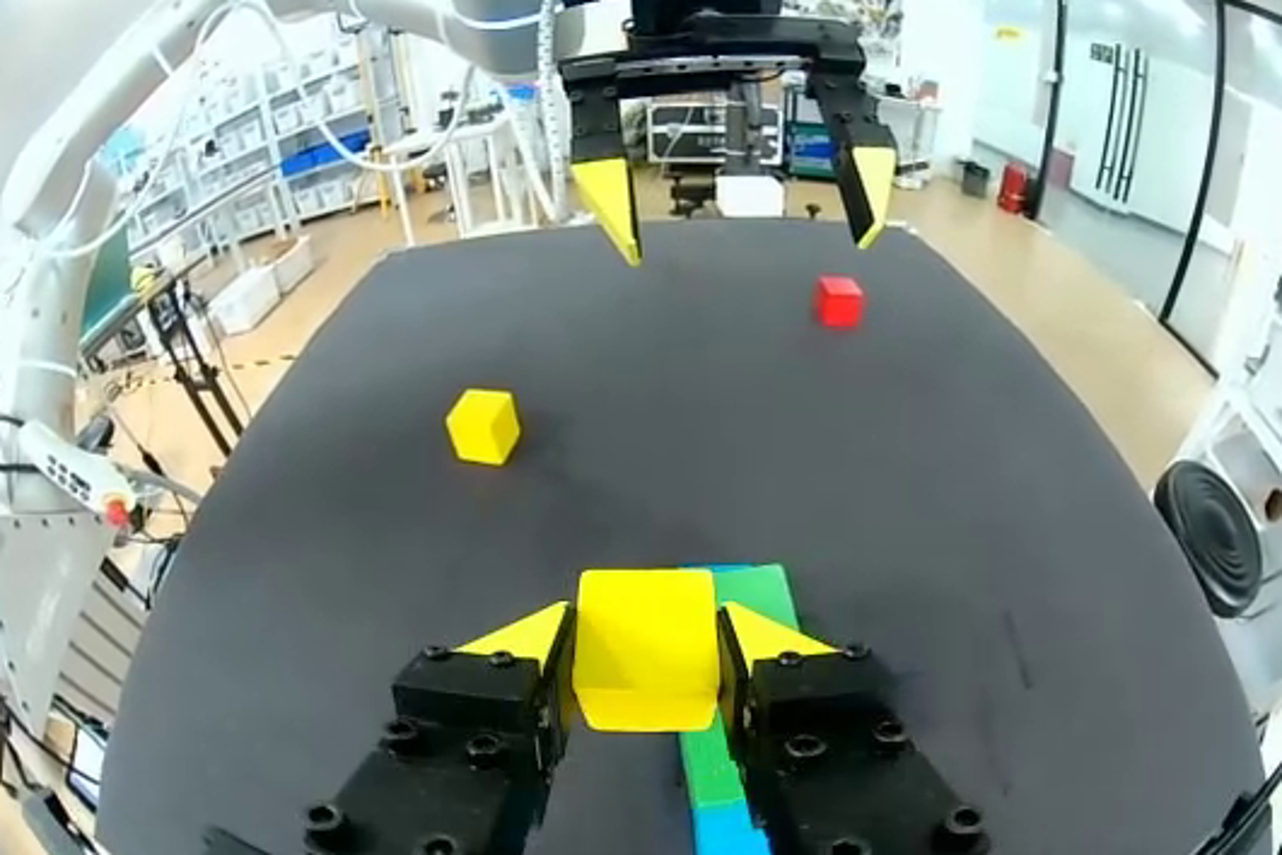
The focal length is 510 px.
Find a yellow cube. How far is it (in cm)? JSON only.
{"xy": [481, 423], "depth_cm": 26.8}
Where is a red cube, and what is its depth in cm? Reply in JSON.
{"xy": [838, 298], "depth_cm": 37.6}
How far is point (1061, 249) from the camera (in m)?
2.707
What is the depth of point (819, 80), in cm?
17.7
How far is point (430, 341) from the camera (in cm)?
38.9
